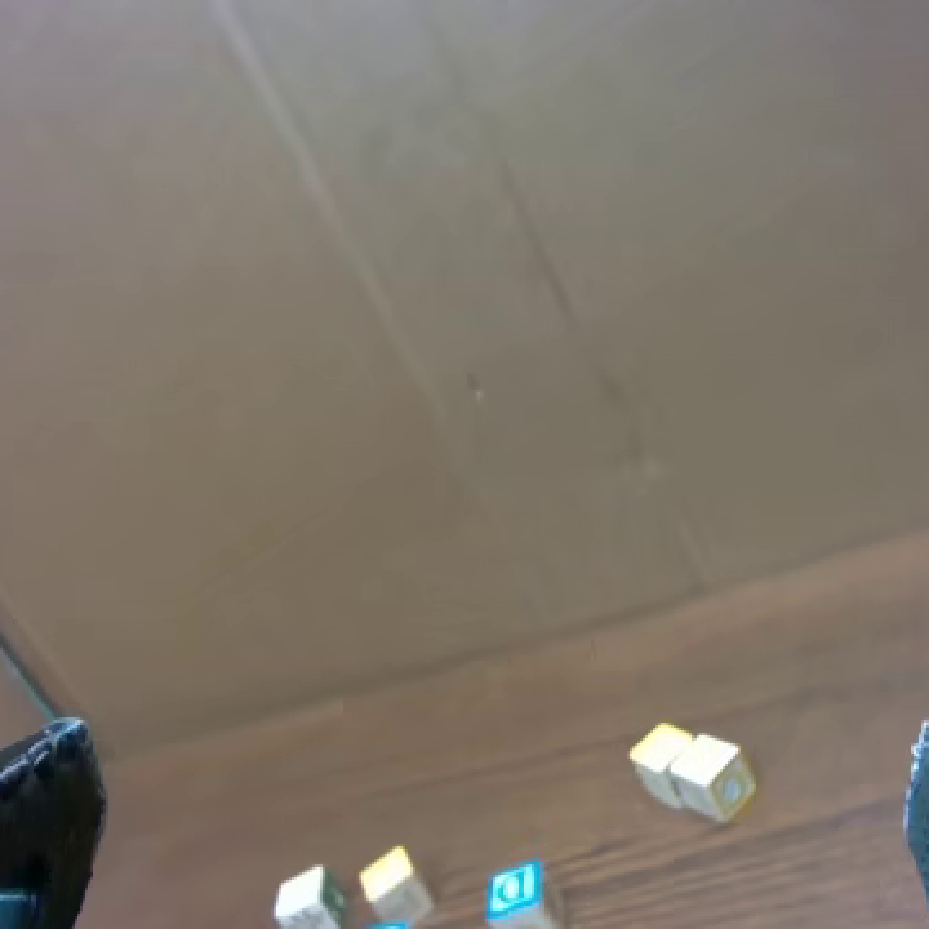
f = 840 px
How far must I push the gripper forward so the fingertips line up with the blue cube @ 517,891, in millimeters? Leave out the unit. 232
